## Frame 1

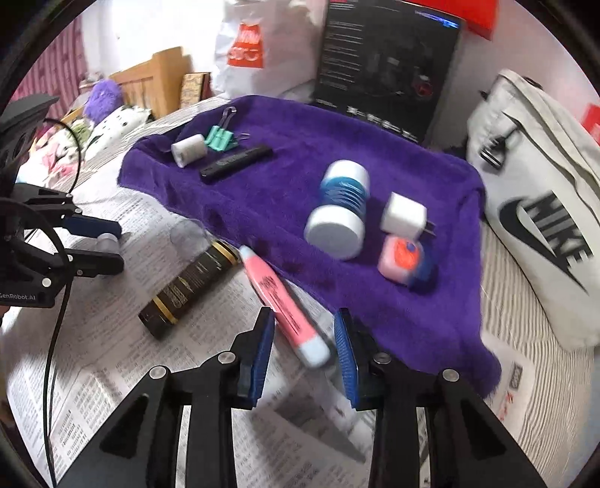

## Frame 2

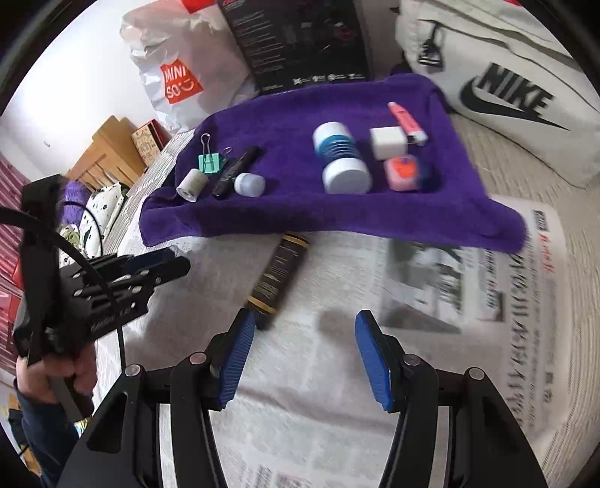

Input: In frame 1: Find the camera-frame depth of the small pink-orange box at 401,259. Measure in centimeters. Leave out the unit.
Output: 14.0
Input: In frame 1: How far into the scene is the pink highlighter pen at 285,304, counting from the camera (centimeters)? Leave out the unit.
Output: 12.7
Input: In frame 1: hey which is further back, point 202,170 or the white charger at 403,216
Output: point 202,170
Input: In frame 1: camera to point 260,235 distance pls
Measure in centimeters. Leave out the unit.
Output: 13.0
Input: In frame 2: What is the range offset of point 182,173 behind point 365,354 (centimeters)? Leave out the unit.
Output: 16.5
